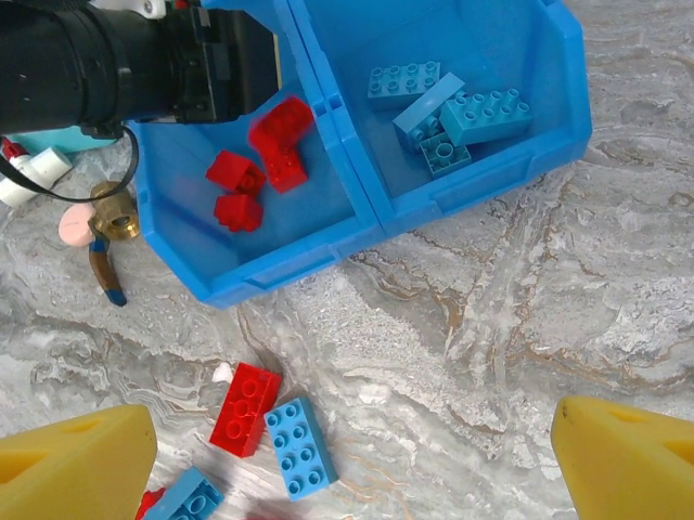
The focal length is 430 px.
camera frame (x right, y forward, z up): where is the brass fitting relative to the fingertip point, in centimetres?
(-23.1, 31.9, 7.8)

